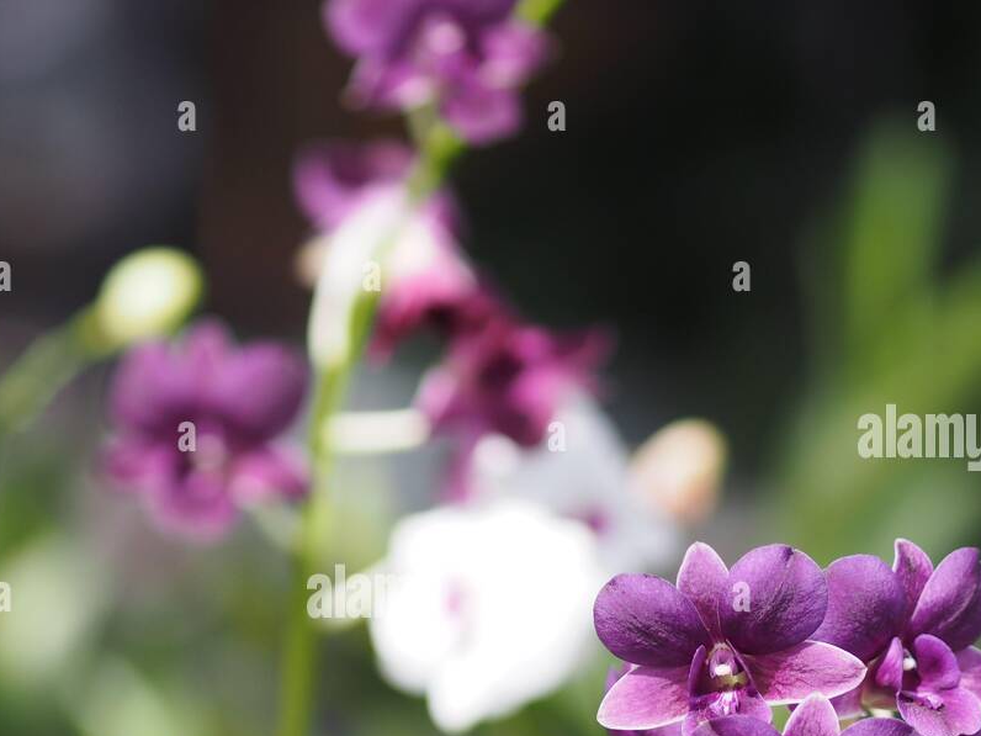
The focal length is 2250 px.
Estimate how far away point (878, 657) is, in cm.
43.8
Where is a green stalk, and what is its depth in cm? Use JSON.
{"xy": [297, 730], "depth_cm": 61.4}
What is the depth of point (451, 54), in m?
0.573
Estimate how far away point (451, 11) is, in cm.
57.1
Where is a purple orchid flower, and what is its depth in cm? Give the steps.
Location: (720, 639)
Endpoints: (614, 655), (822, 619)
Size in the image = sqrt((822 - 614)**2 + (655 - 619)**2) = 211 px
Real size ~ 4.1 cm
Depth = focal length * real size / size in the image = 2250 * 4.1 / 211 = 43.7 cm
